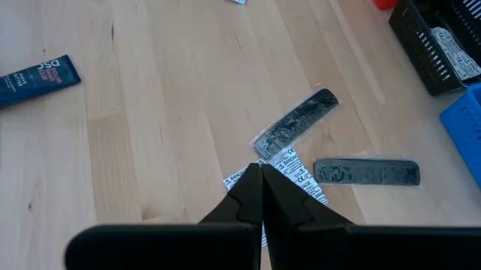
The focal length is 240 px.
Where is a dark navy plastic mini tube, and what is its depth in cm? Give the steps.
Location: (50, 76)
Edge pixels: (31, 67), (41, 94)
Size in the image = √((41 − 31)² + (94 − 67)²) = 29 px
Physical size ≈ 3.5 cm
Distance from the camera = focal length × physical size / size in the image = 240 × 3.5 / 29 = 29.0 cm
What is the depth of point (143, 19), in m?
0.341
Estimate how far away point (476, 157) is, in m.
0.279
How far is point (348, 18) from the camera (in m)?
0.361
